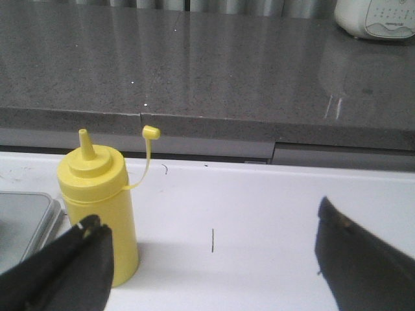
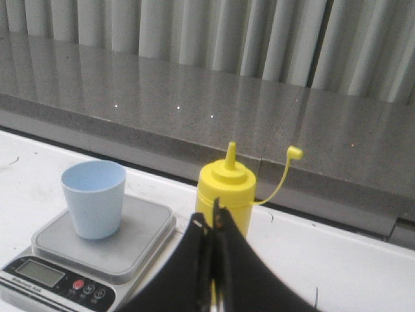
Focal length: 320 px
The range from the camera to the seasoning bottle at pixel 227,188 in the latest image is 32 cm.
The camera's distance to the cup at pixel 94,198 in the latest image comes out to 37 cm.
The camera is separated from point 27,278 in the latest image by 37 cm.
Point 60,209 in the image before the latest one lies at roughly 44 cm from the camera.
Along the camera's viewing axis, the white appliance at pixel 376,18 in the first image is 77 cm out.
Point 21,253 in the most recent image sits 40 cm from the camera.
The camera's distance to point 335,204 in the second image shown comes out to 54 cm.
